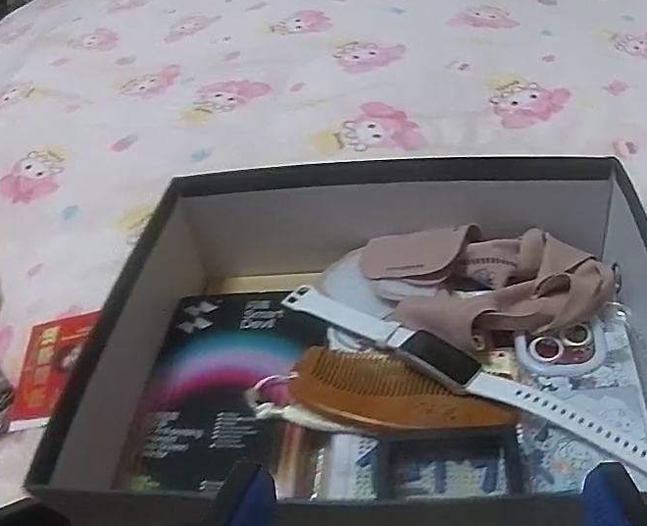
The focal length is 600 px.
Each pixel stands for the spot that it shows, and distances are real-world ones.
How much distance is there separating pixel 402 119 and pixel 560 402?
1.167 feet

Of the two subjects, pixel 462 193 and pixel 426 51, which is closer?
pixel 462 193

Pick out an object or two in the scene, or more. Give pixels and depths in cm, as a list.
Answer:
- wooden comb [396,403]: 29.6 cm
- black printed booklet [229,369]: 34.0 cm
- white smartwatch [484,379]: 29.4 cm
- pink cartoon-print quilt [631,33]: 62.0 cm

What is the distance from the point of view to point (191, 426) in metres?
0.315

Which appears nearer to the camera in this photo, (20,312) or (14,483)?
(14,483)

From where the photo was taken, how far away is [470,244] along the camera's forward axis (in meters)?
0.363

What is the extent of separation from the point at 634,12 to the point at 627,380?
601mm

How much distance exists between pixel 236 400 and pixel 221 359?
0.110 feet

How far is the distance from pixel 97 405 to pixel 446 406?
0.176 meters

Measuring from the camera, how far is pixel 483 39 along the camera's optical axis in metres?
0.653

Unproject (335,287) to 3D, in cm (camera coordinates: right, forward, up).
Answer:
(0.8, 37.9, -1.5)

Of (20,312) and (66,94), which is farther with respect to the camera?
(66,94)

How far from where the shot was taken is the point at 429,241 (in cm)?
37.0

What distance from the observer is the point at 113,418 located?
29.9 centimetres

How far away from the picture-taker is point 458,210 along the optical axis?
1.220ft

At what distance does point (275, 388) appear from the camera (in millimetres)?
324

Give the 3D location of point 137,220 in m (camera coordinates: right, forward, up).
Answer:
(-0.167, 0.525, 0.039)

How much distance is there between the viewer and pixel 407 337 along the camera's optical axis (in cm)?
32.2
